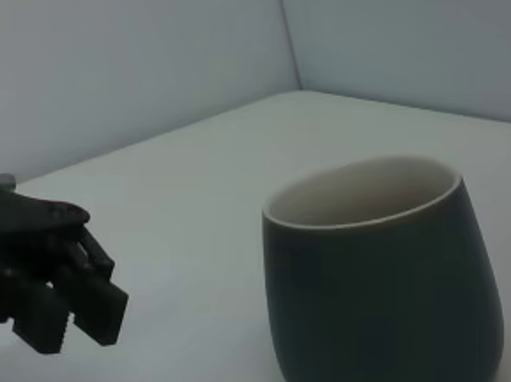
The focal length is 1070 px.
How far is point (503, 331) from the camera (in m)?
0.447
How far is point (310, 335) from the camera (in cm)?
43.1
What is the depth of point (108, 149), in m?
0.971
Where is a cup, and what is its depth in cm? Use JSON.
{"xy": [382, 297], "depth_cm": 41.3}
